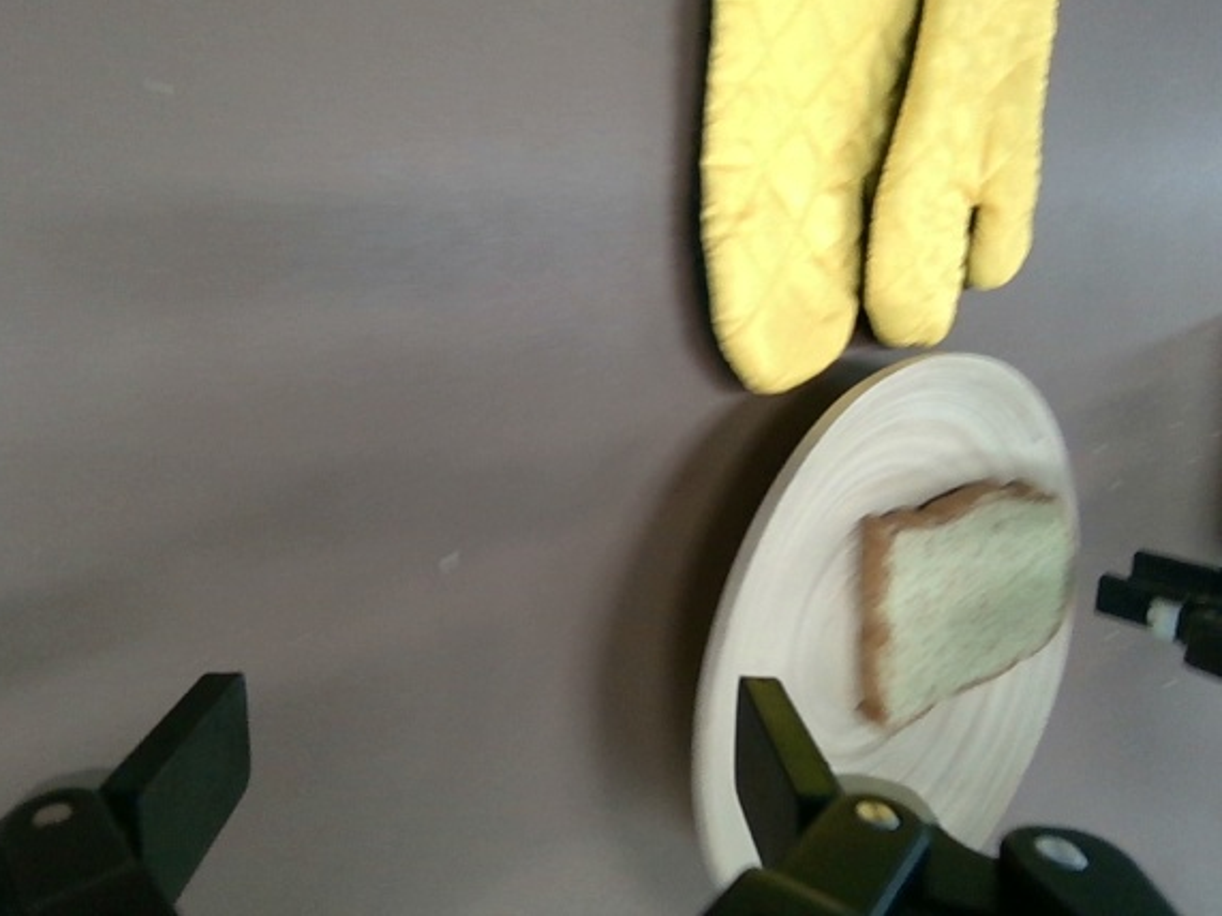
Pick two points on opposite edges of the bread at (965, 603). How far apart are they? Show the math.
Physical size ≈ 11.0 cm
Edges: (963, 487), (967, 688)
Size in pixels = √((967 - 963)² + (688 - 487)²) = 201 px
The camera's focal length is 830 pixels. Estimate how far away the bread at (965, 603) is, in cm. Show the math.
Distance = focal length · physical size / size in pixels = 830 · 11.0 / 201 = 45.4 cm
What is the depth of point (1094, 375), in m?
0.565
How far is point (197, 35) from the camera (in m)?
0.237
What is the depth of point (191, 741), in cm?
12.8
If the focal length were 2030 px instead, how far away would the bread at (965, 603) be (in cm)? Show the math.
Distance = focal length · physical size / size in pixels = 2030 · 11.0 / 201 = 111.1 cm
